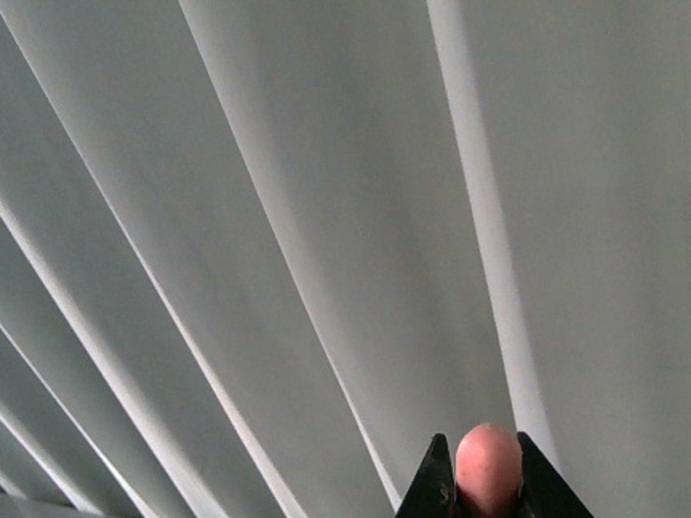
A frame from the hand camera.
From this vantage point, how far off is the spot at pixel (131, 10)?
38.6 centimeters

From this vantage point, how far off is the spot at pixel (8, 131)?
49.0 centimeters

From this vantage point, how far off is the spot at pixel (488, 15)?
28.1 centimeters

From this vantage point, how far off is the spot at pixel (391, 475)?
47.3 centimeters

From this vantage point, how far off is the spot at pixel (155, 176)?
44.4 centimeters

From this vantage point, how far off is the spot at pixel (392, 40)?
33.6 centimeters

